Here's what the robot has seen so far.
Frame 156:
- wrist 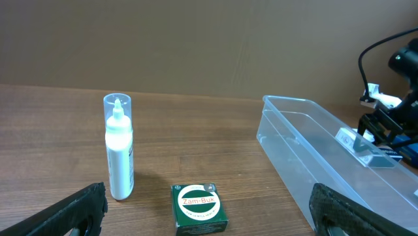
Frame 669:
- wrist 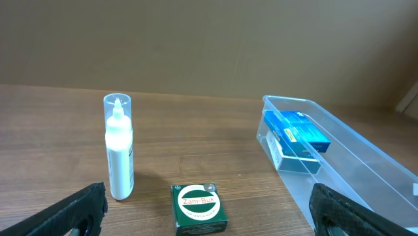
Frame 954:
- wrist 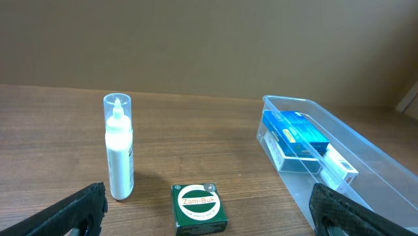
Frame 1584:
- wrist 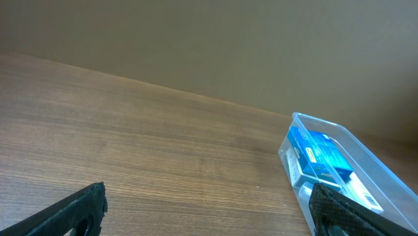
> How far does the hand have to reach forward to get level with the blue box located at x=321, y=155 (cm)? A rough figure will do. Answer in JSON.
{"estimate_cm": 23}
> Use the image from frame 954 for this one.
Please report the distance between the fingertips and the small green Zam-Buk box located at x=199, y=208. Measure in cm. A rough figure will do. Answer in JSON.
{"estimate_cm": 19}
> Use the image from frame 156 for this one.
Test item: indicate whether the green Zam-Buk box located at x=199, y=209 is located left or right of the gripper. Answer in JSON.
{"estimate": "left"}
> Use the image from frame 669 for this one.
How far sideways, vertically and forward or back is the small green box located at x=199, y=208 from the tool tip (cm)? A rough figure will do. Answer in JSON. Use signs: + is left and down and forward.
{"left_cm": 1, "down_cm": 15, "forward_cm": 12}
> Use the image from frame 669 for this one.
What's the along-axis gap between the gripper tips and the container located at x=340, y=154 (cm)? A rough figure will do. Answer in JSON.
{"estimate_cm": 26}
